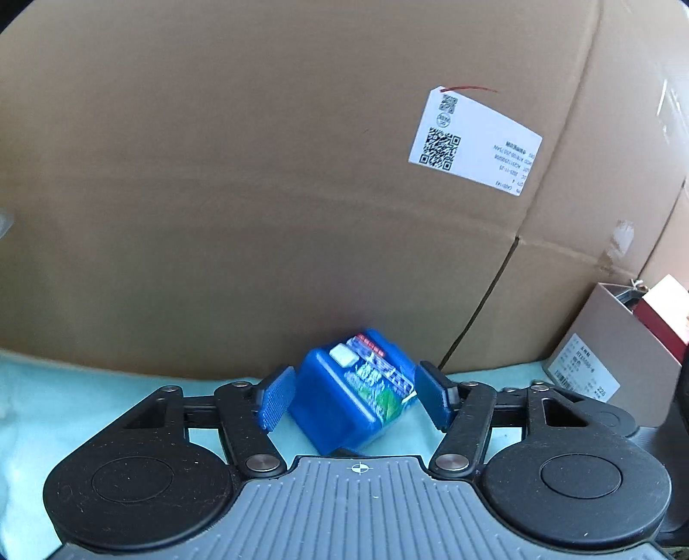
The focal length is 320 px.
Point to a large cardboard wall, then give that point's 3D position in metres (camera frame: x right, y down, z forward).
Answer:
(302, 194), at (-0.024, -0.042, 0.134)

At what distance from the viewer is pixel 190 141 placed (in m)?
0.104

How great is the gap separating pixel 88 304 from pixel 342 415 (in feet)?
0.483

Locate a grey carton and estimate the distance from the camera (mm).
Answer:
(620, 358), 222 mm

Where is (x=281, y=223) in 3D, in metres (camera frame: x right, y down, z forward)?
(-0.034, -0.031, 0.139)

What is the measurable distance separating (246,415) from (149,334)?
106 mm

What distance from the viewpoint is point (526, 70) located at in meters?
0.119

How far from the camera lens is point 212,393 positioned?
176mm

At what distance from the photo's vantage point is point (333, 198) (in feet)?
0.457

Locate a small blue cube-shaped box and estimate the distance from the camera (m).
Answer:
(353, 394), 0.148 m

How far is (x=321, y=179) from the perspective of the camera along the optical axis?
5.20 inches

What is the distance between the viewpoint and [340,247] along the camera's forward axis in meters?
0.156

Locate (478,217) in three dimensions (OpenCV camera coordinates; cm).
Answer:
(6.8, -4.2, 16.9)

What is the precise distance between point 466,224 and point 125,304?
0.189 meters

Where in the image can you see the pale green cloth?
[52,401]

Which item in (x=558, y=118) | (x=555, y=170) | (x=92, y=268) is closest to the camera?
(x=92, y=268)

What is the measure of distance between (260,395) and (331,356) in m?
0.060

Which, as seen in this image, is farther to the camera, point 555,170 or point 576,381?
point 576,381

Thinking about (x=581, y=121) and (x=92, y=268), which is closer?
(x=92, y=268)

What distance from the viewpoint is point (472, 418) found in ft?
0.252

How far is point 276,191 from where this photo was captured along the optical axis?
12.9cm
